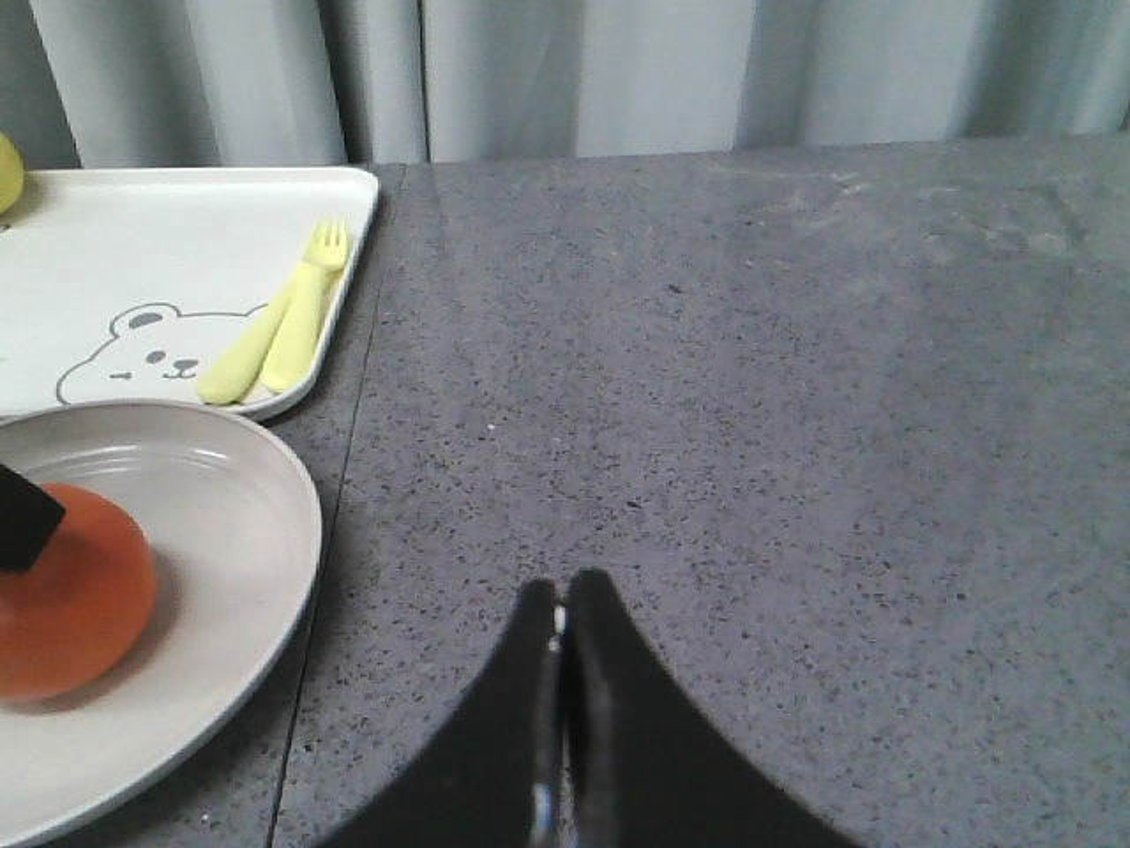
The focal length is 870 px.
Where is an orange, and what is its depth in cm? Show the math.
Location: (76, 610)
Edges: (78, 488), (78, 686)
Apparent size = 686 - 488 = 198 px
Physical size ≈ 6.5 cm
Depth = focal length * physical size / apparent size = 870 * 6.5 / 198 = 28.6 cm
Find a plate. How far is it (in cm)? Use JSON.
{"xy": [221, 499], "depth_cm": 36.2}
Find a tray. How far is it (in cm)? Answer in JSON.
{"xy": [135, 272], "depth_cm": 51.5}
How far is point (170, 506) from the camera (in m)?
0.366
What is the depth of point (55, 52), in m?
0.589
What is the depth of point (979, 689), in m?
0.294
